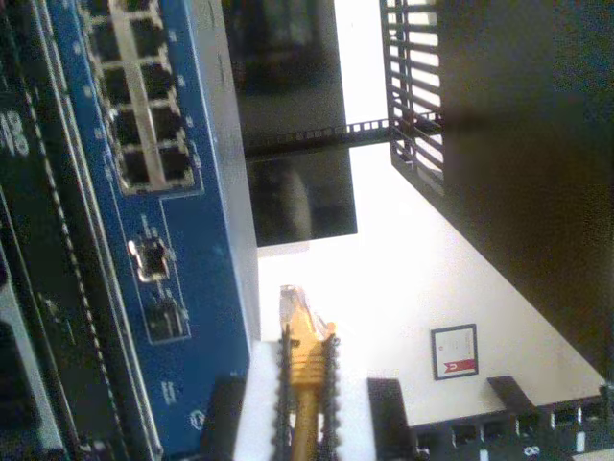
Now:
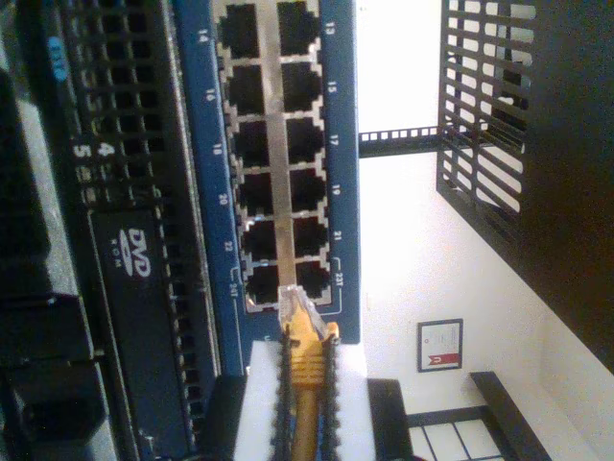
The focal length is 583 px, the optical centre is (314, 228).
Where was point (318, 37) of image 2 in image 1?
out of view
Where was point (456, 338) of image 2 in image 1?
[470, 344]
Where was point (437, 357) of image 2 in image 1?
[453, 364]
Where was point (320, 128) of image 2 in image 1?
[160, 26]
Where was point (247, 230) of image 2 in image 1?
[112, 119]
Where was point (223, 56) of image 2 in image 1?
out of view
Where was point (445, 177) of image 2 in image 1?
[399, 151]
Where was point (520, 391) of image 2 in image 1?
[539, 393]
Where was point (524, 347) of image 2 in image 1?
[539, 348]
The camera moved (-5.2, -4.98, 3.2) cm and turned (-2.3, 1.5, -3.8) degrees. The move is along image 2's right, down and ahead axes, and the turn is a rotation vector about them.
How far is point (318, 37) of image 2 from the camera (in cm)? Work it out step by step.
In image 1: out of view, so can't triangulate
Depth ≈ 14.5 cm
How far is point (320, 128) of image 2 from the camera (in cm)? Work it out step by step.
In image 1: (160, 26)
Lens distortion: small
With the camera's turn undone = (160, 26) rotated by (2.3, -1.5, 3.8) degrees = (156, -13)
Disparity in x = 156 − 320 = -164 px
Pixels from centre = 156 − 314 = -158 px
Depth = (focal length × move right − pixels from centre × move ahead) ÷ disparity = (583 × (-5.2) − (-158) × 3.2) ÷ (-164) = (-3031.6 − (-505.6)) ÷ (-164) = -2526 ÷ (-164) = 15.4 cm
